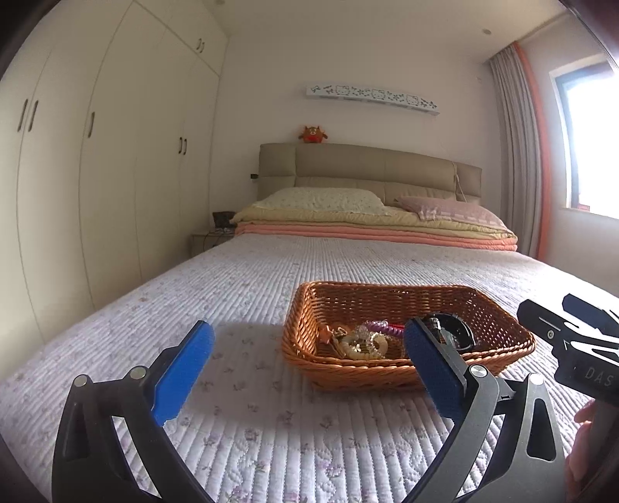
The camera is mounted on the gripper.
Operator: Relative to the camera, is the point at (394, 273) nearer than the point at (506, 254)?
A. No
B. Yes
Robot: B
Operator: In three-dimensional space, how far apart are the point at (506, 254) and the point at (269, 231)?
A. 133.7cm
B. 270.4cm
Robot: A
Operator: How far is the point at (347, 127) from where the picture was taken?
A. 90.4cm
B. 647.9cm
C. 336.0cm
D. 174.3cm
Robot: D
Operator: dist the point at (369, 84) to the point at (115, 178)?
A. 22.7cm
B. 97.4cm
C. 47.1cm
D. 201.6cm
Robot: D
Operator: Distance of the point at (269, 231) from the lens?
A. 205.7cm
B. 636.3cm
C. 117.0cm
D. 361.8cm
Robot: C
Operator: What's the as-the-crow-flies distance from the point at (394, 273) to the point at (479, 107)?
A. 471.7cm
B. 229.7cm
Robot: B
